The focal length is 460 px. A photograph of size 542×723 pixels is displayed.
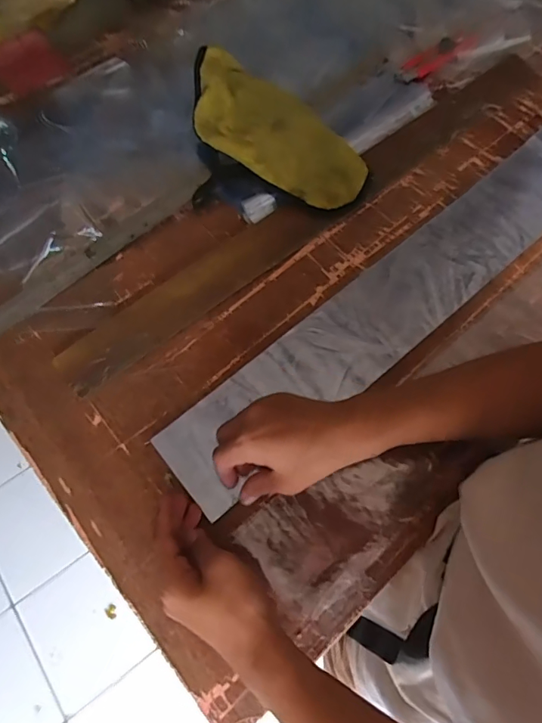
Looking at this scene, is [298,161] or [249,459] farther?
[298,161]

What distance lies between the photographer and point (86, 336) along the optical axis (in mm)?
501

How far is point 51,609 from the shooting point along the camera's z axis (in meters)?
1.320

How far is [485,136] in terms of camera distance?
2.086ft

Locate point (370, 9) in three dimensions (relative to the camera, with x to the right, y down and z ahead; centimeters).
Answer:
(14.6, -52.1, 66.9)

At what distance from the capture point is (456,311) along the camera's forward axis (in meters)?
0.531

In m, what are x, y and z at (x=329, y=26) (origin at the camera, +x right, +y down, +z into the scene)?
(0.086, -0.488, 0.657)

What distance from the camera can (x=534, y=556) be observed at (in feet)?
0.861

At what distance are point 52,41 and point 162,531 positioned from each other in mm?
763

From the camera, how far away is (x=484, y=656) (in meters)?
0.279

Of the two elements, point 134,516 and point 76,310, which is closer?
point 134,516

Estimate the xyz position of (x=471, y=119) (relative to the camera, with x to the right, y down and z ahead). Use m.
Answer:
(0.282, -0.341, 0.643)

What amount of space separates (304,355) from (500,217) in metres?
0.318

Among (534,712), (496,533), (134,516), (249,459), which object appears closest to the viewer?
(534,712)

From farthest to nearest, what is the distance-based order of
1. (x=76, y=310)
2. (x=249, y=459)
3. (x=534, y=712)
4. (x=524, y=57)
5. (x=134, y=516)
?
(x=524, y=57), (x=76, y=310), (x=134, y=516), (x=249, y=459), (x=534, y=712)

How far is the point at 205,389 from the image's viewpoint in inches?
19.40

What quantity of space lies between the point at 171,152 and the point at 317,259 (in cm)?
23.1

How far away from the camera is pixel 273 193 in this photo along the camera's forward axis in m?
0.556

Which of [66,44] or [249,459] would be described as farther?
[66,44]

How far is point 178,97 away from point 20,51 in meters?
0.296

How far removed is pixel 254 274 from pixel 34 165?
35.6 cm

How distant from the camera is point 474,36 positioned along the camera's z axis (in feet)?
2.191

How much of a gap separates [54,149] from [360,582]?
64.6 centimetres
